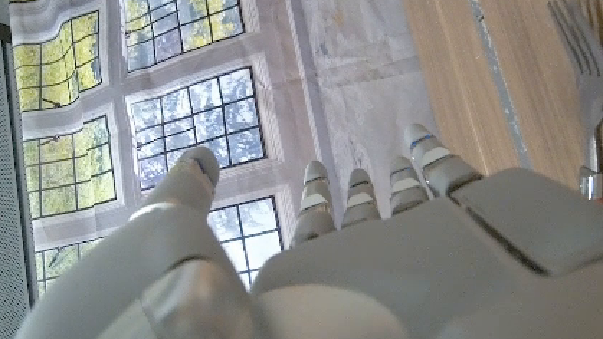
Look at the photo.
Operator: Which object lies further away from the lens, the spot at pixel (223,15) or the spot at pixel (66,2)? Tell me briefly.
Robot: The spot at pixel (66,2) is farther.
Operator: Which object lies further away from the lens, the spot at pixel (382,78) or the spot at pixel (143,35)? Tell me briefly.
Robot: The spot at pixel (143,35) is farther.
Operator: Which object lies further away from the lens, the spot at pixel (461,9) or the spot at pixel (323,84)? Tell me briefly.
Robot: The spot at pixel (323,84) is farther.
Operator: Based on this photo, what's the distance between the spot at pixel (143,35) and the spot at pixel (347,89)? Tell me briefly.
Robot: That's roughly 0.45m.
Operator: Distance of the spot at pixel (347,89) from the lens? Tell me briefly.
Robot: That's 0.56m.
